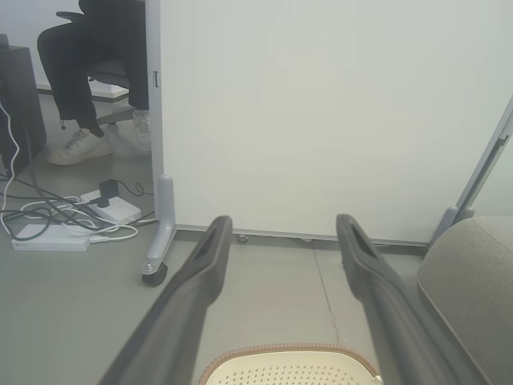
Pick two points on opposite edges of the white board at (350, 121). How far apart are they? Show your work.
Real span ≈ 93.1 cm
Endpoints: (162, 121), (497, 121)
Span in the image = 497 - 162 = 335 px
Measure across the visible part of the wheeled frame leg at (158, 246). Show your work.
Real span ≈ 27.6 cm
Endpoints: (152, 285), (171, 178)
Span in the image = √((171 - 152)² + (285 - 178)²) = 109 px
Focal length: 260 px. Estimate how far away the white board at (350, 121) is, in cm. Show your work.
Depth = focal length · real span / span in the image = 260 · 93.1 / 335 = 72.3 cm
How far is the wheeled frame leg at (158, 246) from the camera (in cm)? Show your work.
Depth = focal length · real span / span in the image = 260 · 27.6 / 109 = 65.8 cm
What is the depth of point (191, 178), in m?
0.720
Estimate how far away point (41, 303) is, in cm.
57.2
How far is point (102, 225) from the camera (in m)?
0.819
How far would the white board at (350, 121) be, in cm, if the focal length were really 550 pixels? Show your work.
Depth = focal length · real span / span in the image = 550 · 93.1 / 335 = 152.9 cm
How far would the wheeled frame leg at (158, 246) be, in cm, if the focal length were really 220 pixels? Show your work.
Depth = focal length · real span / span in the image = 220 · 27.6 / 109 = 55.7 cm
